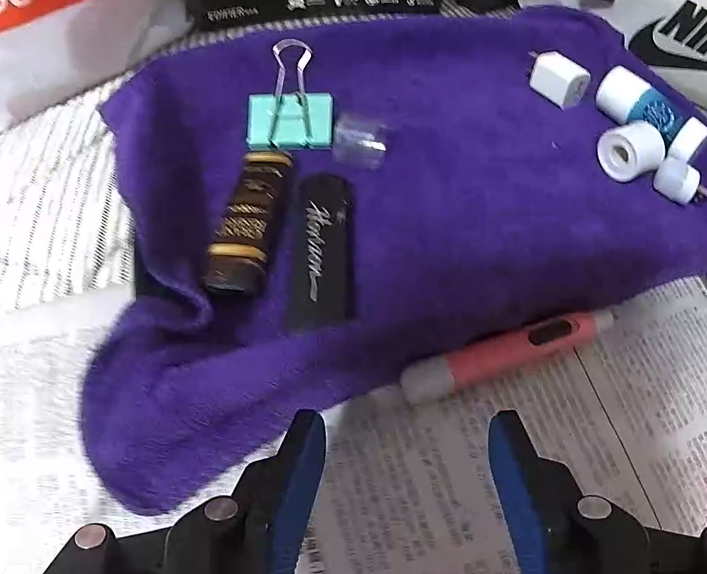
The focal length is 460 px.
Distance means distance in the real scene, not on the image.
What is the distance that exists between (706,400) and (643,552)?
0.14 metres

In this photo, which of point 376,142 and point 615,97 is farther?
point 615,97

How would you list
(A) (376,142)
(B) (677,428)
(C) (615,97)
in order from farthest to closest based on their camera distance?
(C) (615,97), (A) (376,142), (B) (677,428)

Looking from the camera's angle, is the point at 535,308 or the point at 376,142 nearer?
the point at 535,308

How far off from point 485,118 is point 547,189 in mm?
63

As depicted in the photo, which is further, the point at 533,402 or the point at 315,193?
the point at 315,193

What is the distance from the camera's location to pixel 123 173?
16.6cm

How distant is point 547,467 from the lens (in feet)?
0.28

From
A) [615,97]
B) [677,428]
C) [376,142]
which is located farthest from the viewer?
[615,97]

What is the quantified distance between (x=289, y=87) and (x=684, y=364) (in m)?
0.23

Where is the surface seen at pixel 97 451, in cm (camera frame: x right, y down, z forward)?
(-7.7, 4.7, 11.3)

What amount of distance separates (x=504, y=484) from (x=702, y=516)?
0.10m

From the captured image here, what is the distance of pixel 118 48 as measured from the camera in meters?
0.26

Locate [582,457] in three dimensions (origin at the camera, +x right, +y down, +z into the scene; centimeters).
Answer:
(7.9, 6.0, 13.7)

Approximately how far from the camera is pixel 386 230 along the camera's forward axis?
0.19 metres

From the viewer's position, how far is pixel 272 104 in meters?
0.21

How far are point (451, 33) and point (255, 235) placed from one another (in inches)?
7.84

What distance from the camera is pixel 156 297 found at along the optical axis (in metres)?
0.14

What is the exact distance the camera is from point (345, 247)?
17.0cm

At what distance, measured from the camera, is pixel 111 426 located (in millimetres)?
111

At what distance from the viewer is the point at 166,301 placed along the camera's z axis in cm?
13.6

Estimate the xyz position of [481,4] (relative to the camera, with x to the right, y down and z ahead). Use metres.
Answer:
(0.114, -0.275, 0.363)

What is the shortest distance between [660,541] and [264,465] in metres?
0.08
